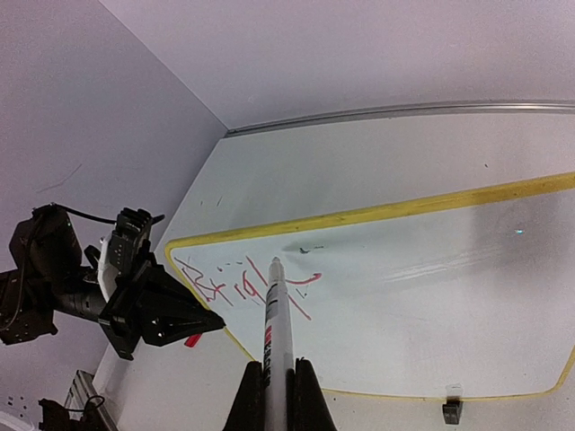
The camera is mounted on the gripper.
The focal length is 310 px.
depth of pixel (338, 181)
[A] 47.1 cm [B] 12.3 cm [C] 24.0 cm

[A] 47.1 cm

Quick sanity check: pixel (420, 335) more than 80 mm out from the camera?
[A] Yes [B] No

[A] Yes

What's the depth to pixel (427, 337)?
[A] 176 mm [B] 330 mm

[A] 176 mm

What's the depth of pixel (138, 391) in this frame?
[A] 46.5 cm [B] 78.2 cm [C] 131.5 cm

[A] 46.5 cm

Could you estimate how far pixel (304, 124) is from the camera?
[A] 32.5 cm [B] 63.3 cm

[B] 63.3 cm

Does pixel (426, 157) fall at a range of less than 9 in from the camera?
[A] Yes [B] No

[B] No

